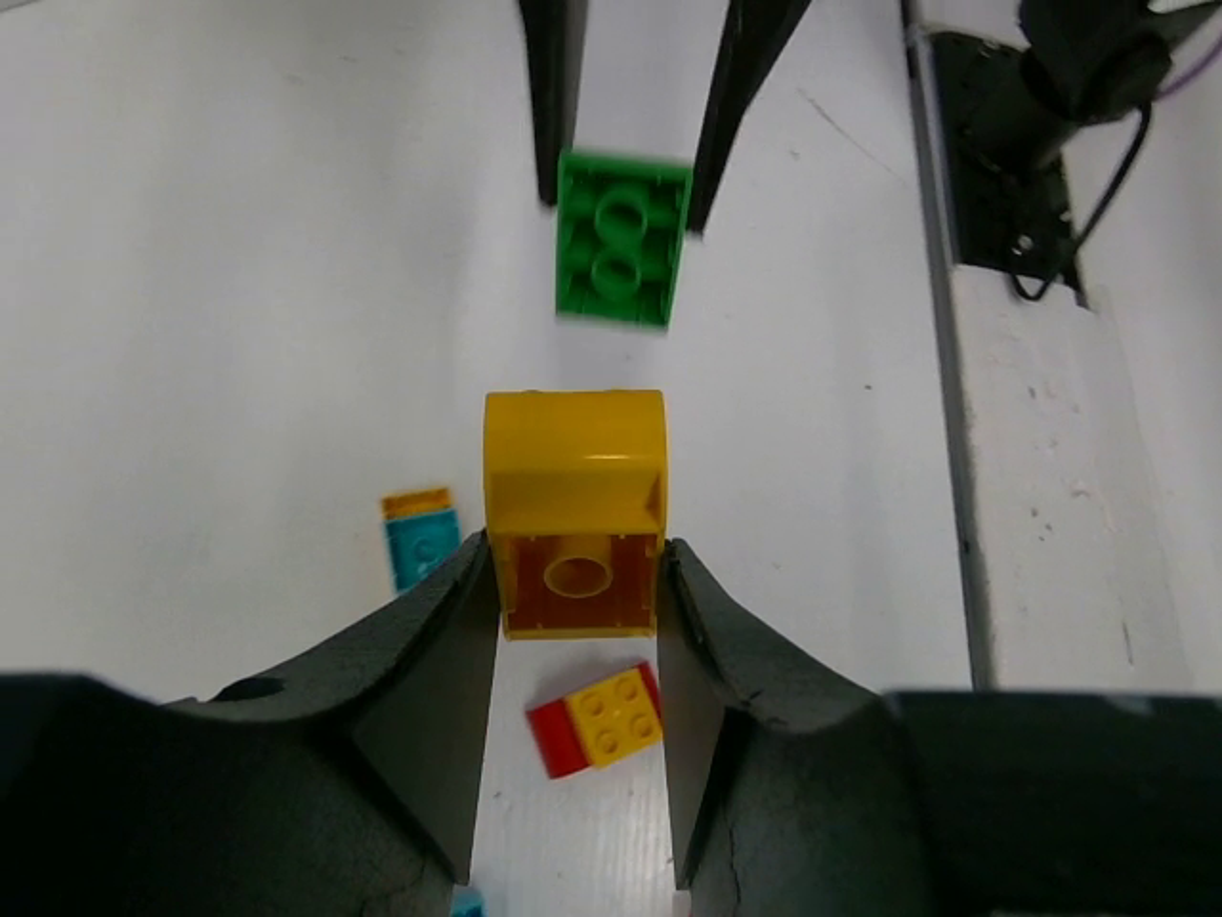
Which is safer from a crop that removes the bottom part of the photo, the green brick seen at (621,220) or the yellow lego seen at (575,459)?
the green brick
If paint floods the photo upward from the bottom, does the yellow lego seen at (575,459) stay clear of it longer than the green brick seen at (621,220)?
no
